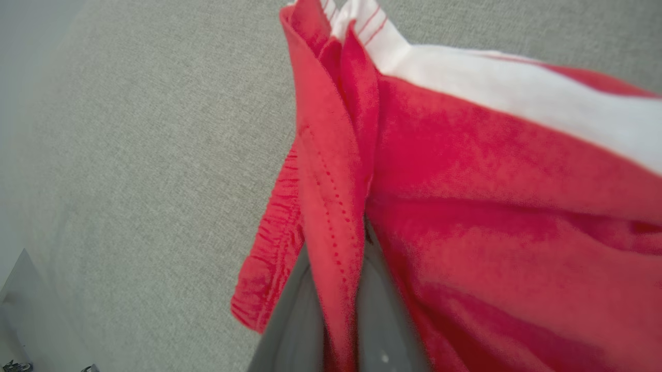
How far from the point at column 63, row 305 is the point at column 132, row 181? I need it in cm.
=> As the crow flies, the point at column 132, row 181 to the point at column 63, row 305 is 12.2 centimeters.
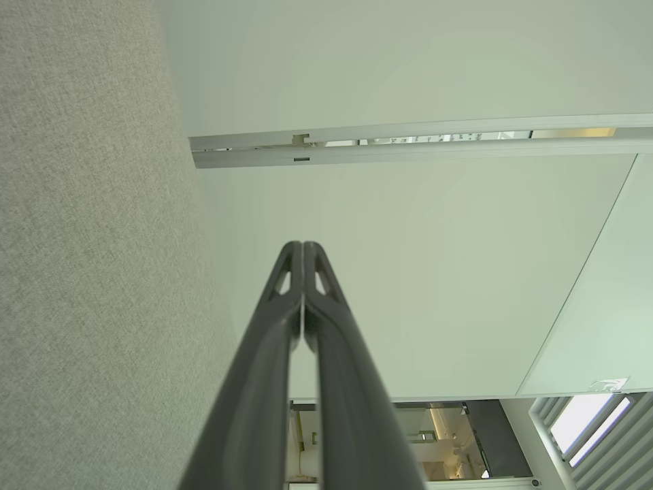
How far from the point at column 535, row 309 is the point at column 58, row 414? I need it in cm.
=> As the crow flies, the point at column 58, row 414 to the point at column 535, row 309 is 114.2 centimeters.
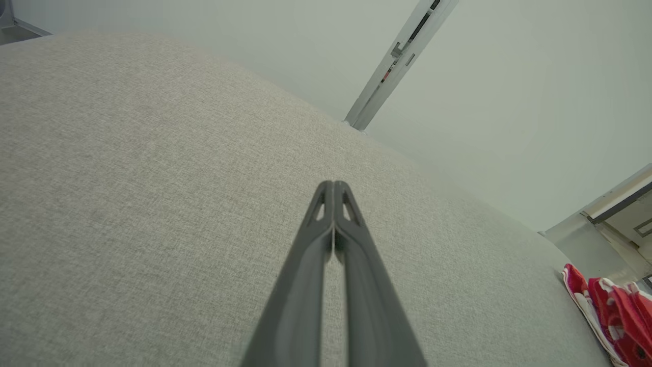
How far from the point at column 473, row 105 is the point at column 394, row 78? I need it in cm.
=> As the crow flies, the point at column 394, row 78 to the point at column 473, row 105 is 25.9 centimeters.
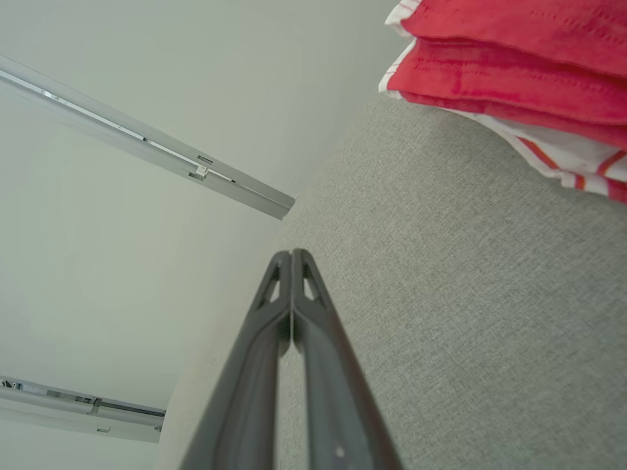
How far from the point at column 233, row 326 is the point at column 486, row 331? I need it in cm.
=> As the crow flies, the point at column 486, row 331 to the point at column 233, row 326 is 36.0 centimeters.
